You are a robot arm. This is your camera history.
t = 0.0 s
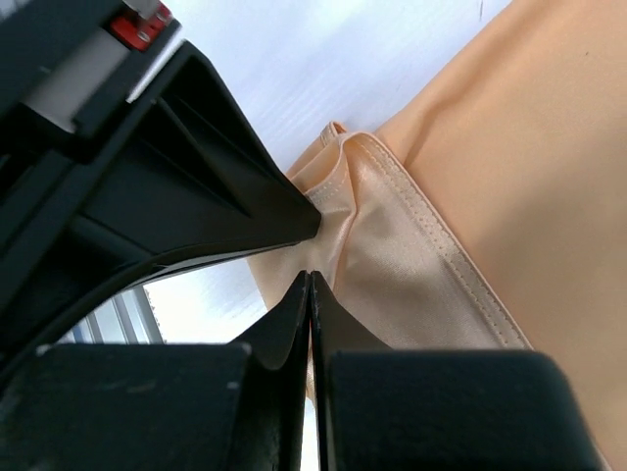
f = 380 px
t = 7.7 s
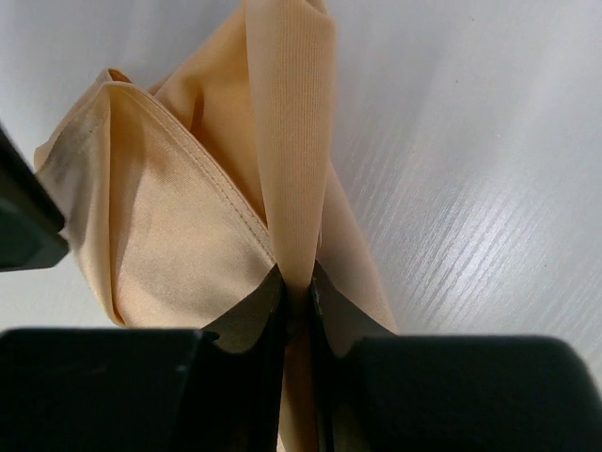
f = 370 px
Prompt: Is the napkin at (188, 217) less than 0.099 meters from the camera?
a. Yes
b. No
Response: b. No

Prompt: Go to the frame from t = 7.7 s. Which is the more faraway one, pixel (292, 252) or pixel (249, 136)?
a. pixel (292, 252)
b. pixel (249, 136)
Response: b. pixel (249, 136)

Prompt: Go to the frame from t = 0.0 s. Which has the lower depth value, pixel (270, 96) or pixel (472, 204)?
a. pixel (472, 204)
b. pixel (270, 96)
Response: a. pixel (472, 204)

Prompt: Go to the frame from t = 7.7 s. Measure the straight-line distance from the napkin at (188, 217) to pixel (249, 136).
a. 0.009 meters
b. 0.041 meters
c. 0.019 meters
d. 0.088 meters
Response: b. 0.041 meters

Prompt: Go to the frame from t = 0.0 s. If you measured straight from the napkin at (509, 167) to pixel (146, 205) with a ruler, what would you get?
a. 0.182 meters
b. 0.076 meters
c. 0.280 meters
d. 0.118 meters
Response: d. 0.118 meters

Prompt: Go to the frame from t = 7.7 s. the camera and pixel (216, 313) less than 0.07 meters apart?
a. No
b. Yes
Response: a. No

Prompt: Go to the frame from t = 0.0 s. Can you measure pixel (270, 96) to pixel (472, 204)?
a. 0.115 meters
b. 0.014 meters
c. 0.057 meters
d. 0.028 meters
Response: a. 0.115 meters

